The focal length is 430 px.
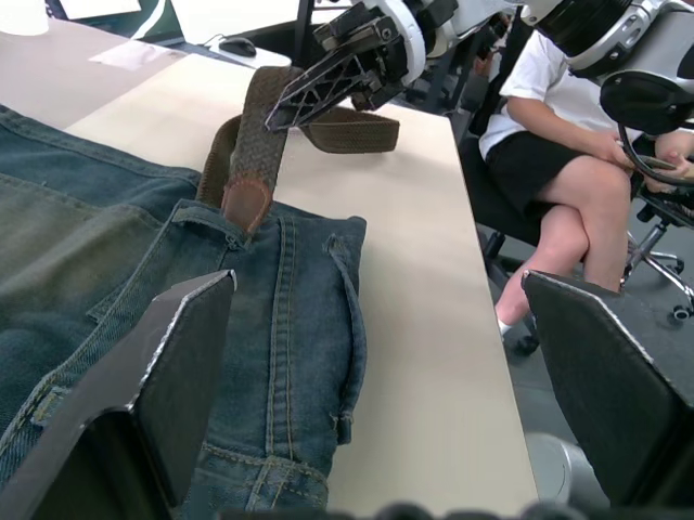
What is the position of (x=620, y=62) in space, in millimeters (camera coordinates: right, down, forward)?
(204, -144, 309)

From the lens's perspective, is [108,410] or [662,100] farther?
[662,100]

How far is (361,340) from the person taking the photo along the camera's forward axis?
0.237m

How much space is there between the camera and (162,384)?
6.2 cm

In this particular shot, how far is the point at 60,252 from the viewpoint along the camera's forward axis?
261 mm

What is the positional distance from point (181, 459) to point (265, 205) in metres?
0.247

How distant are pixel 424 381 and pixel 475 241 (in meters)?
0.180

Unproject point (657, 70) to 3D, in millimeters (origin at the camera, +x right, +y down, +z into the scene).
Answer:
(215, -128, 289)

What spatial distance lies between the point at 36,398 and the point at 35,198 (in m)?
0.195

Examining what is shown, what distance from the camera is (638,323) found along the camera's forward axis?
7.0cm

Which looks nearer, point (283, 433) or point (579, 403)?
point (579, 403)

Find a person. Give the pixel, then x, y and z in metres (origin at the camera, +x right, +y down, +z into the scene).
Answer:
(563, 141), at (0.561, -0.298, 1.083)

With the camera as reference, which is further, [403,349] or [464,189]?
[464,189]

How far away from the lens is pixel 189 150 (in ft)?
1.364

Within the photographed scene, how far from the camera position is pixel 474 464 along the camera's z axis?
8.52 inches

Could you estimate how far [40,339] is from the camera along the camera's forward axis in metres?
0.211

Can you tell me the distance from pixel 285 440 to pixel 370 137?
0.371m

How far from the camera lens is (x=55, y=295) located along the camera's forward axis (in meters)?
0.235
